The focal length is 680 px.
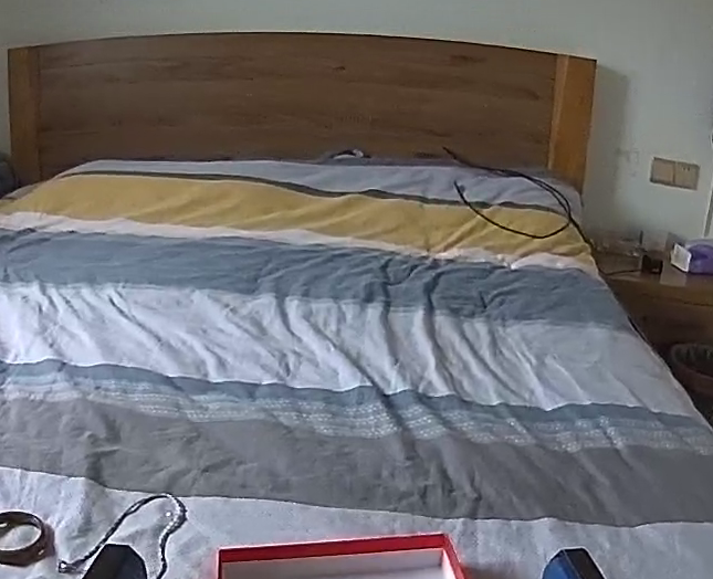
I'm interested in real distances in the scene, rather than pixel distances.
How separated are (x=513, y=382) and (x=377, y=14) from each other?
137.8 cm

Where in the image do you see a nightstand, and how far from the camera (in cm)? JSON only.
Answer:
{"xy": [683, 301], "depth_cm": 176.0}

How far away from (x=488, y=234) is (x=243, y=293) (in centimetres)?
67.1

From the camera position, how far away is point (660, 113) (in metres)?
1.97

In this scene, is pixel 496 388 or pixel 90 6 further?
pixel 90 6

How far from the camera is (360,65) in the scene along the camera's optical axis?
1943 millimetres

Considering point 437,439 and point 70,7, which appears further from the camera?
point 70,7

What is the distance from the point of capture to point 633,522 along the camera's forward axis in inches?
25.19

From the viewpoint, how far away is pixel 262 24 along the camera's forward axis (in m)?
1.96

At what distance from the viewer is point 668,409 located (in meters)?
0.89

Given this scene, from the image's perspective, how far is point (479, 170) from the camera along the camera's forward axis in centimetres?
186.1

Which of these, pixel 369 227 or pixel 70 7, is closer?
pixel 369 227

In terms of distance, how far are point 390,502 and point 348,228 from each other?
3.382 ft

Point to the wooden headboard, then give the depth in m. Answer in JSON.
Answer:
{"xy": [296, 96], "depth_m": 1.977}

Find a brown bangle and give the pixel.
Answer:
(11,538)

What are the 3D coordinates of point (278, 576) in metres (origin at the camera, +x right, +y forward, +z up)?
(-0.069, 0.554, -0.249)

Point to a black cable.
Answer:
(566, 216)

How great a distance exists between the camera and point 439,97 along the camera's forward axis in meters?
1.95

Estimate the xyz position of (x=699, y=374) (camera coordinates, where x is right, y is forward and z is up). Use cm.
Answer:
(93.1, 167.5, -20.6)

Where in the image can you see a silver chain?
(179, 514)

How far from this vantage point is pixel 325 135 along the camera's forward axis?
200.3cm

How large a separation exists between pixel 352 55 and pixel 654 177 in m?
1.02
